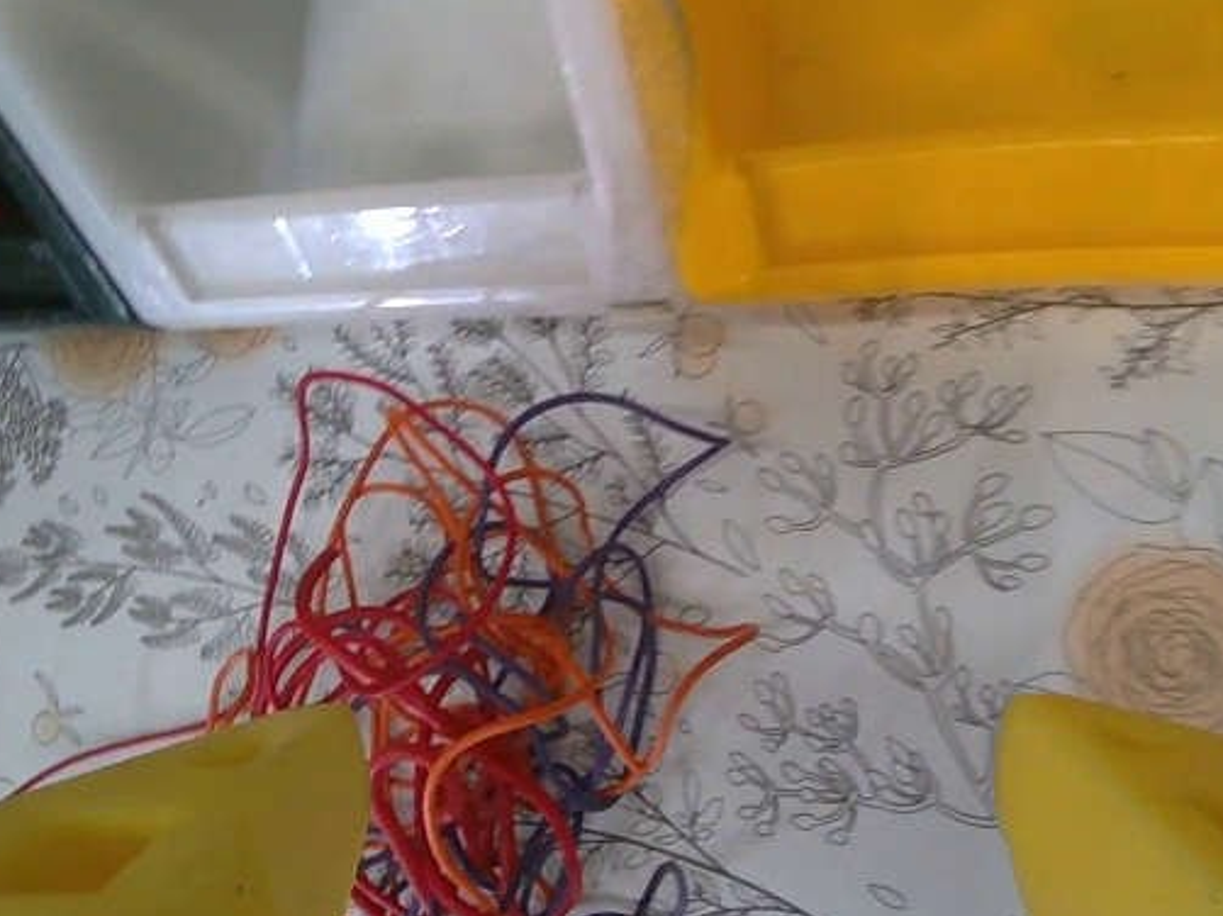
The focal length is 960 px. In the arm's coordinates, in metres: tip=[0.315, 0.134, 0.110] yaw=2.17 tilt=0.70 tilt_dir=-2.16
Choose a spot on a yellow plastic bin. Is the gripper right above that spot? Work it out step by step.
Yellow plastic bin: at (995, 40)
Going straight down, the gripper lands at: (824, 660)
Gap right in the picture ≈ 0.042 m
Gap up in the picture ≈ 0.119 m
Picture right, in the arm's axes = (cos(yaw), sin(yaw)) = (cos(2.17), sin(2.17)) = (-0.564, 0.826)
Picture up, in the arm's axes = (-sin(yaw), cos(yaw)) = (-0.826, -0.564)
Move = gap right * picture right + gap up * picture up = 0.042 * (-0.564, 0.826) + 0.119 * (-0.826, -0.564) = (-0.122, -0.032) m
Target = tip + move = (0.315, 0.134) + (-0.122, -0.032) = (0.193, 0.102) m
Distance to move = sqrt((-0.122)^2 + (-0.032)^2) = 0.126 m
Lined up (within 0.02 m)? 0.126 >= 0.02, so no
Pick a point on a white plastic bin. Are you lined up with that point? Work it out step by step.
White plastic bin: at (291, 40)
Going straight down, the gripper lands at: (824, 660)
Gap right in the picture ≈ -0.124 m
Gap up in the picture ≈ 0.149 m
Picture right, in the arm's axes = (cos(yaw), sin(yaw)) = (cos(2.17), sin(2.17)) = (-0.564, 0.826)
Picture up, in the arm's axes = (-sin(yaw), cos(yaw)) = (-0.826, -0.564)
Move = gap right * picture right + gap up * picture up = -0.124 * (-0.564, 0.826) + 0.149 * (-0.826, -0.564) = (-0.053, -0.186) m
Target = tip + move = (0.315, 0.134) + (-0.053, -0.186) = (0.262, -0.052) m
Distance to move = sqrt((-0.053)^2 + (-0.186)^2) = 0.193 m
Lined up (within 0.02 m)? 0.193 >= 0.02, so no
